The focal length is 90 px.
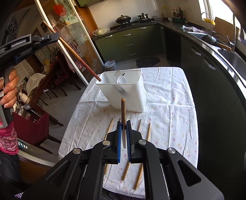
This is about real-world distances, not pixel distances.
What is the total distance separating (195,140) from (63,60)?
6.382 feet

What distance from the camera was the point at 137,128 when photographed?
329mm

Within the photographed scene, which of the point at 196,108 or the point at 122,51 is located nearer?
the point at 196,108

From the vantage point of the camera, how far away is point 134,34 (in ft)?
4.682

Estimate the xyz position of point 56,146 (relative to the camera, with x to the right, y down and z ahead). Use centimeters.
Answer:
(-121.3, 82.9, 128.3)

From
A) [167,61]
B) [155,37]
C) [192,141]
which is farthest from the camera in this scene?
[167,61]

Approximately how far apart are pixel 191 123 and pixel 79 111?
0.526m

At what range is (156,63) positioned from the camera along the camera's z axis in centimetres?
169.6

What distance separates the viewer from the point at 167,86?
1.291 feet

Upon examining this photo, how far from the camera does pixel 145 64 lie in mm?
1752

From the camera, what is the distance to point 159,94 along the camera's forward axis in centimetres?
38.4

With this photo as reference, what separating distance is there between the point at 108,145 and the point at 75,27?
1724 mm

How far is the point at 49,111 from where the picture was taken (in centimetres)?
200.0

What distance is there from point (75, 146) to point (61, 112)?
1.774 meters

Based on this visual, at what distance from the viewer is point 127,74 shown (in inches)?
11.44

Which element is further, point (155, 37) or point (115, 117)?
point (155, 37)

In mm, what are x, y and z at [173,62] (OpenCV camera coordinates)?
(783, -586, 1196)
